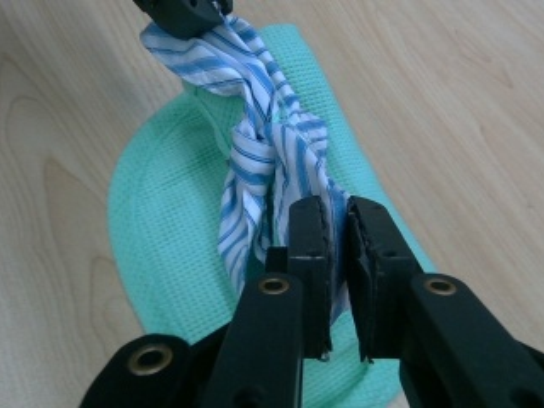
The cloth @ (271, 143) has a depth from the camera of 11 cm.
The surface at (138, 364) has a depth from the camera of 6 cm.
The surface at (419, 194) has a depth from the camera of 20 cm.
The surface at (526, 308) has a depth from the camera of 18 cm.
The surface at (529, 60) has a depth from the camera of 26 cm.
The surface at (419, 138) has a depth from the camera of 22 cm.
